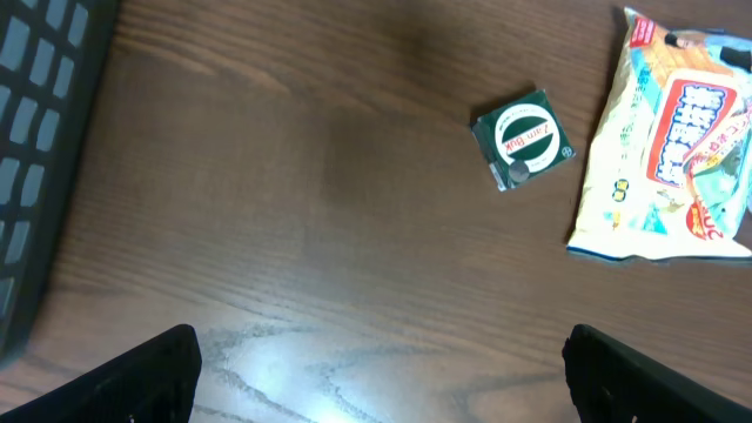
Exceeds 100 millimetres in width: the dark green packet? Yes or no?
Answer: no
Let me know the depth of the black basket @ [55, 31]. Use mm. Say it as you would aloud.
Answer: two hundred twenty-nine millimetres
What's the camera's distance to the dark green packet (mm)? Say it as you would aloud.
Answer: three hundred three millimetres
